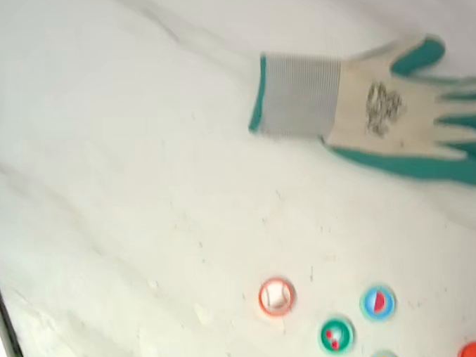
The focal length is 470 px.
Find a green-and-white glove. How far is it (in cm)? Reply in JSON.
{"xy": [415, 125], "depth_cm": 40.0}
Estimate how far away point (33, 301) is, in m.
0.351
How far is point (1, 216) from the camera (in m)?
0.367
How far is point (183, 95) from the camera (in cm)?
40.7
